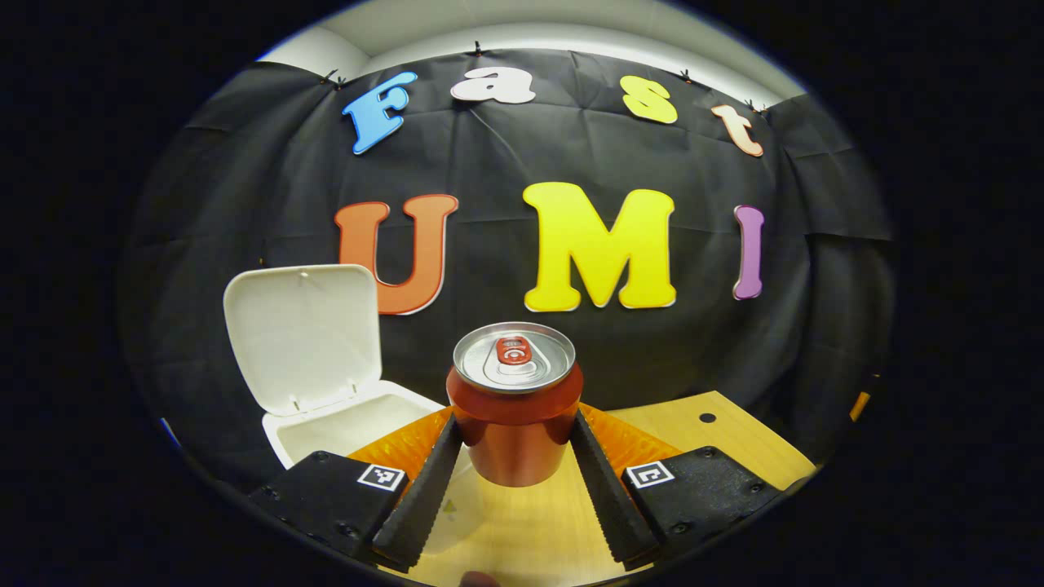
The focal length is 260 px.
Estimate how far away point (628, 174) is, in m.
0.485
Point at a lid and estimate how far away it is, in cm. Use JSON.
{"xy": [512, 355], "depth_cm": 10.7}
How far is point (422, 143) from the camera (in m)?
0.488
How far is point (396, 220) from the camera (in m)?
0.493
